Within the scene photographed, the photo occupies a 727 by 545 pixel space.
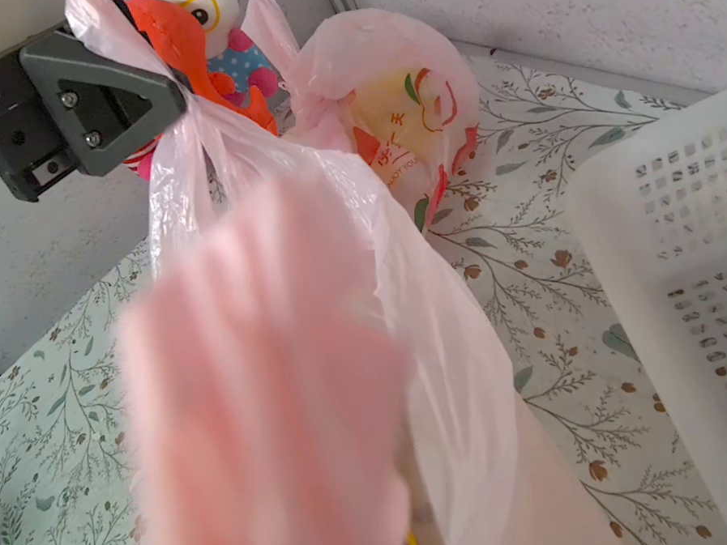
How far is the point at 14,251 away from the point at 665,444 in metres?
0.771

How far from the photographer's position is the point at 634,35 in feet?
1.688

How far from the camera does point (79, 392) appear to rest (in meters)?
0.631

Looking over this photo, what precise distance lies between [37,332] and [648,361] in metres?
0.809

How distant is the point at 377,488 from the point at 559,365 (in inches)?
13.13

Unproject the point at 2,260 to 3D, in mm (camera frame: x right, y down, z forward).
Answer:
(-487, -18, 726)

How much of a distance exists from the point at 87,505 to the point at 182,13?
1.600 feet

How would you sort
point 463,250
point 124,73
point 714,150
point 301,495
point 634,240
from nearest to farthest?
1. point 301,495
2. point 124,73
3. point 714,150
4. point 634,240
5. point 463,250

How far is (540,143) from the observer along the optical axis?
52.5cm

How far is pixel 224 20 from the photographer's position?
65.9cm

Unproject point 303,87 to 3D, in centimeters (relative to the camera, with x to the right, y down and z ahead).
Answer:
(-5.6, -16.2, 48.7)

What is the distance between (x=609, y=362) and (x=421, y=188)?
0.208 metres

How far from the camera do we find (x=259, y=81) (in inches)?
28.01

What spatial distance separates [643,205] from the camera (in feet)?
1.203

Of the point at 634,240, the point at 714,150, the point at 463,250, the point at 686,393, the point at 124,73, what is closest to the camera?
the point at 124,73

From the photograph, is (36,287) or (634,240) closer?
(634,240)

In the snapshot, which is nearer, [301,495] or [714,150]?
[301,495]

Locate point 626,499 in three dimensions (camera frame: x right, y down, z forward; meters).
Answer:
(0.158, 0.125, 0.346)

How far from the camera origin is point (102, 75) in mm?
237

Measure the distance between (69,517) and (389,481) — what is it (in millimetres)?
542

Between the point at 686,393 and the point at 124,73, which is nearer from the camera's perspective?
the point at 124,73

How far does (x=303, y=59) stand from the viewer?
494mm

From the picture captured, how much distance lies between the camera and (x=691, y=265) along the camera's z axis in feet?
1.303
